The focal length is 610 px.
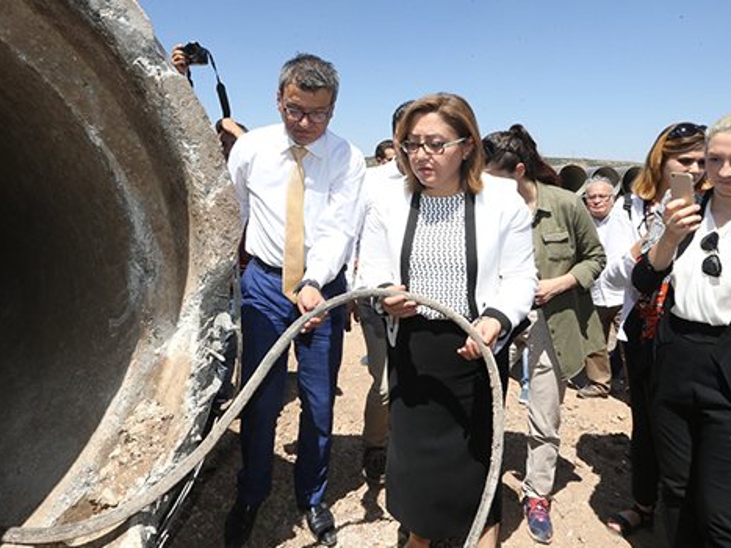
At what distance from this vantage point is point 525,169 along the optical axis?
314cm

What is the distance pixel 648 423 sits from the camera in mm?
2849

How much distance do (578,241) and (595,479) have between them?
1498 mm

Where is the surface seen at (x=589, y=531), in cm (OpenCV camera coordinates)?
(114, 131, 308)

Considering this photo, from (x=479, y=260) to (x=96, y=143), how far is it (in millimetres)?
1315

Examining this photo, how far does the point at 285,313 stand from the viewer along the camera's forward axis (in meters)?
2.63

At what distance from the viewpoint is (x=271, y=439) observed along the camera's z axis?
2684mm

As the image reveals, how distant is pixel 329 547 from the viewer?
2818 millimetres

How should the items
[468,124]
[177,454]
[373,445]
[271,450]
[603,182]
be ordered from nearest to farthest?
[177,454], [468,124], [271,450], [373,445], [603,182]

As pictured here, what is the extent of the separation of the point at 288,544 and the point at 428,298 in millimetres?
1464

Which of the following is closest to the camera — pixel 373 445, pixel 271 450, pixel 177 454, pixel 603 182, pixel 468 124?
pixel 177 454

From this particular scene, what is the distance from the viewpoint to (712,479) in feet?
7.11

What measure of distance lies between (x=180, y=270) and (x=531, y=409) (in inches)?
78.5

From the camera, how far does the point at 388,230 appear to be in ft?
7.71

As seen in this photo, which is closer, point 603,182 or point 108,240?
point 108,240

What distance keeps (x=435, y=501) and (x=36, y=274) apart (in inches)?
81.4

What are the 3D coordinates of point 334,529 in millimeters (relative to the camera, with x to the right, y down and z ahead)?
(-147, 1201, 2857)

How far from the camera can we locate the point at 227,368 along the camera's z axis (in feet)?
6.26

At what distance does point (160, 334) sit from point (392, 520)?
1739 millimetres

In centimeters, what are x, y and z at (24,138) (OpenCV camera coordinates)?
(-129, -51, 231)

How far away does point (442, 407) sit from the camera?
7.59 feet

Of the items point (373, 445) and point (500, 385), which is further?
point (373, 445)

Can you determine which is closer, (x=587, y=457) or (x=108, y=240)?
(x=108, y=240)
